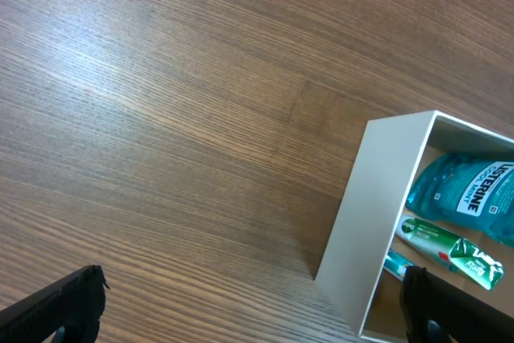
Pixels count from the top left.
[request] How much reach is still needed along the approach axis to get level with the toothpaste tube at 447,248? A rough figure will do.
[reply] 0.13 metres
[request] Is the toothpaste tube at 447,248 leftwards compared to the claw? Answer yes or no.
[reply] No
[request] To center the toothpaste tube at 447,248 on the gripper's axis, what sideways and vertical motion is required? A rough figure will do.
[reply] 0.16 metres to the right / 0.10 metres down
